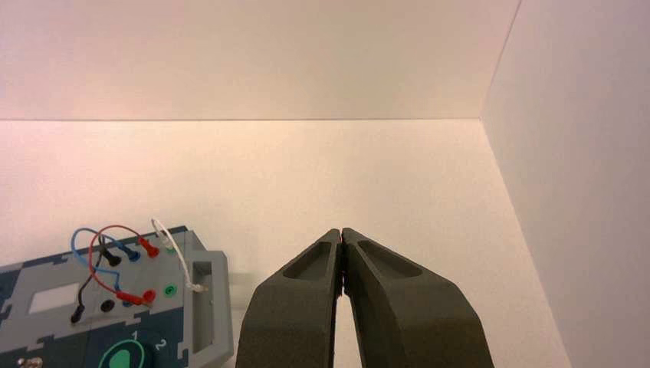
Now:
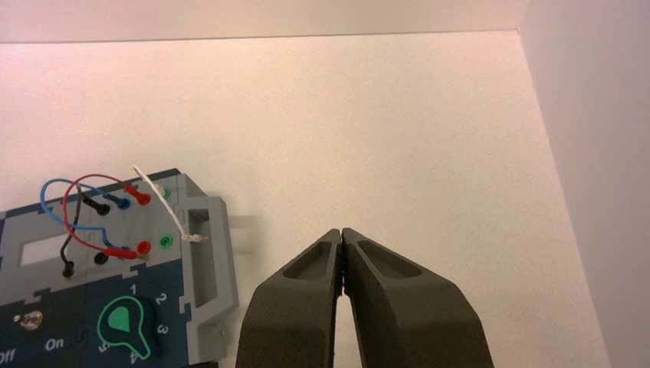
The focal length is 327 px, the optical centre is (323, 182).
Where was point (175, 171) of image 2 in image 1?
[184, 228]
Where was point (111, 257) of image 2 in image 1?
[118, 303]
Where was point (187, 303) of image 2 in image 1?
[185, 349]
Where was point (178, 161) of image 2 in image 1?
[186, 222]
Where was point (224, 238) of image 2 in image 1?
[224, 287]
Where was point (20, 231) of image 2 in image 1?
[33, 280]
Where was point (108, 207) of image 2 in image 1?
[120, 259]
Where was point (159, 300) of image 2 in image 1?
[158, 346]
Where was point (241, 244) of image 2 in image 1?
[237, 299]
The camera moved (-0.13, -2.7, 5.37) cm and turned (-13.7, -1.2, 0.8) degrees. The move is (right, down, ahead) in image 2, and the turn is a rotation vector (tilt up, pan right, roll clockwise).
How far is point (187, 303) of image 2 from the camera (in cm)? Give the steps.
Match in image 1: (185, 349)
Lens distortion: small
Without the rotation = (185, 349) rotated by (13.7, 1.2, -0.8) degrees = (206, 260)
Parallax in y = 260 - 303 = -43 px
Pixels from centre = 260 - 182 = 78 px
Depth = (focal length * move down - pixels from centre * move ahead) / parallax = (327 * (-2.7) - 78 * 5.37) / (-43) = (-882.9 - 418.86) / (-43) = -1301.76 / (-43) = 30.3 cm
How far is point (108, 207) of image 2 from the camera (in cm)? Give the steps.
Match in image 1: (120, 259)
Lens distortion: small
Without the rotation = (120, 259) rotated by (13.7, 1.2, -0.8) degrees = (135, 182)
Parallax in x = 135 - 108 = 27 px
Pixels from centre = 135 - 323 = -188 px
Depth = (focal length * move right - pixels from centre * move ahead) / parallax = (327 * (-0.13) - (-188) * 5.37) / 27 = (-42.51 - (-1009.56)) / 27 = 967.05 / 27 = 35.8 cm
